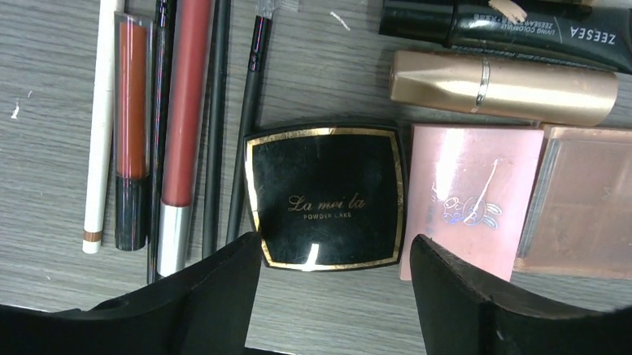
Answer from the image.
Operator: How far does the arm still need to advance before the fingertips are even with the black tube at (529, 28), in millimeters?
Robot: 38 millimeters.
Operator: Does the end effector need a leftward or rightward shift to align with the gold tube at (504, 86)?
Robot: Right.
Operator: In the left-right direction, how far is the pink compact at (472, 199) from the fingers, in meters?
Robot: Right by 0.059 meters.
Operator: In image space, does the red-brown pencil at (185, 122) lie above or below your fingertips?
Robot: Above.
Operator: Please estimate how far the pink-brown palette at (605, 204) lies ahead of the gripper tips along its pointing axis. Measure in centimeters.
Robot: 1.2 centimeters.
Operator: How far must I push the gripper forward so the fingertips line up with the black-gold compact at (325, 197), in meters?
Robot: 0.011 meters.
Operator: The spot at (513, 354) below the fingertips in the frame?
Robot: Yes.
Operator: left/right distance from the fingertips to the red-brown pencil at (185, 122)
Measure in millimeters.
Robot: Left by 62 millimeters.
